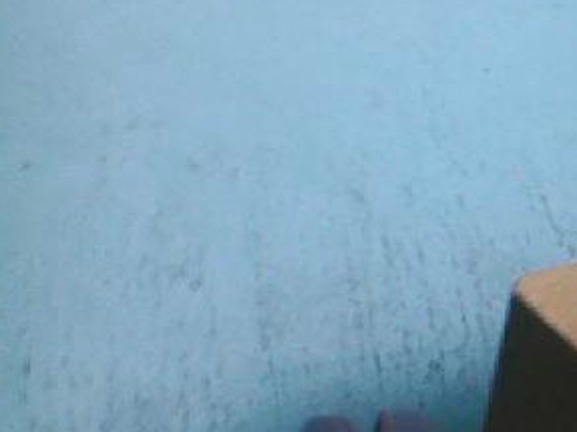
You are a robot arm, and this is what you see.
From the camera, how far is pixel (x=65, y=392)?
14.7 inches

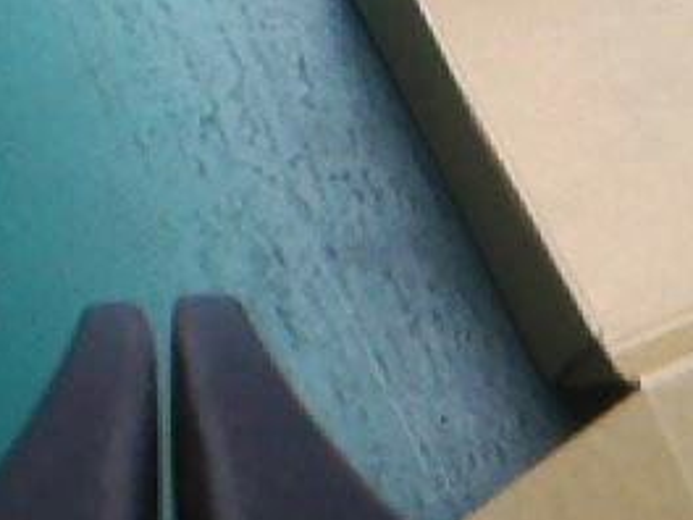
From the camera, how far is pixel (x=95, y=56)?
19.2 inches

